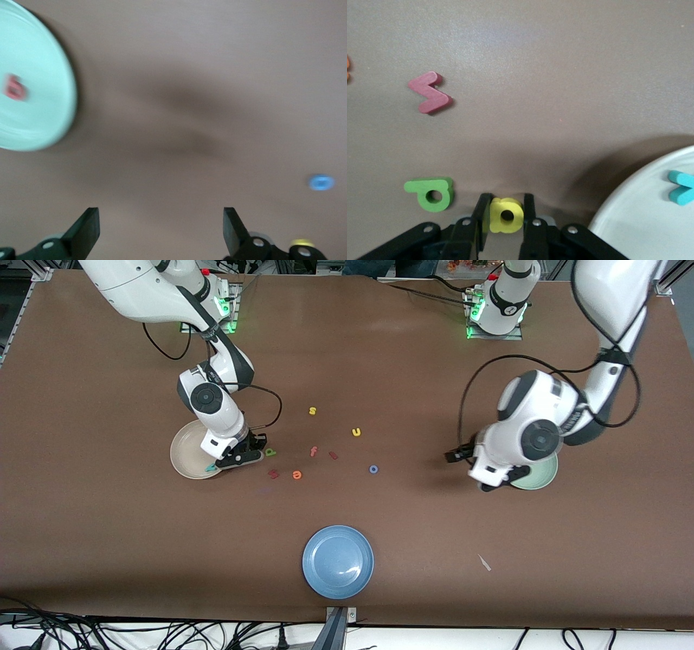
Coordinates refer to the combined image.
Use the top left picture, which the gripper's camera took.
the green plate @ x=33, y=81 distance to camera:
28 cm
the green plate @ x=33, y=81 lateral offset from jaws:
18 cm to the left
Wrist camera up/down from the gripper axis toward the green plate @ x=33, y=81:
up
